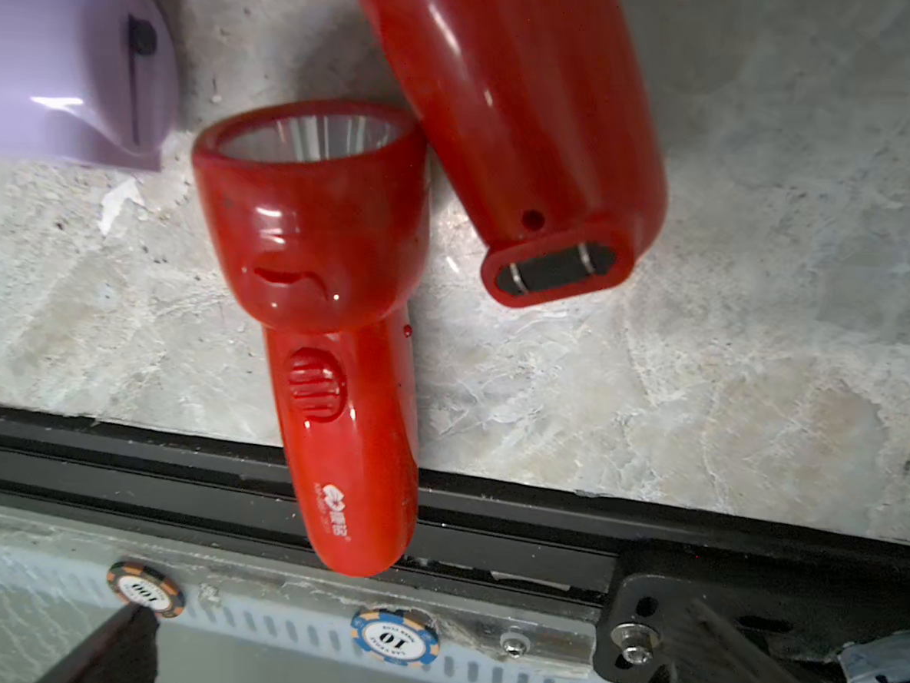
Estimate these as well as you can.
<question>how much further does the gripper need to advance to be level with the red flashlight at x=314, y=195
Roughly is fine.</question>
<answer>3 centimeters</answer>
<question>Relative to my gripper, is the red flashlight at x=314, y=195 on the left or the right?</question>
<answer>Left</answer>
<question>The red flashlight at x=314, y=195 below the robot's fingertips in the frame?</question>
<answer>No</answer>
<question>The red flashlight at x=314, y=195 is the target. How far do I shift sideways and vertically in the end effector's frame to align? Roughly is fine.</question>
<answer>Left by 2 centimeters / up by 7 centimeters</answer>
